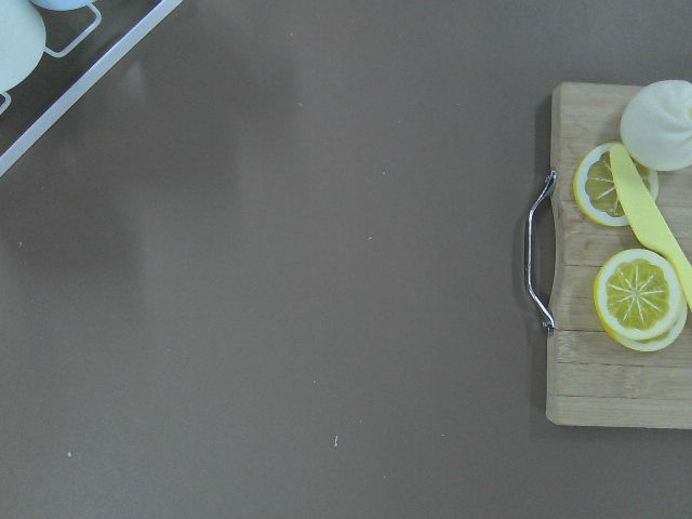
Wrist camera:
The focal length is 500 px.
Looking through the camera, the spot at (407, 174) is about 14.3 inches away.
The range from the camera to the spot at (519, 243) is 14.3 inches.
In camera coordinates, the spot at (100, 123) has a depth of 14.3 inches.
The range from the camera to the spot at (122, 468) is 13.8 inches.
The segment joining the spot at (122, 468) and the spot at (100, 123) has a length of 9.7 inches.
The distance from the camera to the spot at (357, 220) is 14.3 inches.
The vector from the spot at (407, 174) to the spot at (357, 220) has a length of 1.9 inches.
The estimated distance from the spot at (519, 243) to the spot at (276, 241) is 6.9 inches.
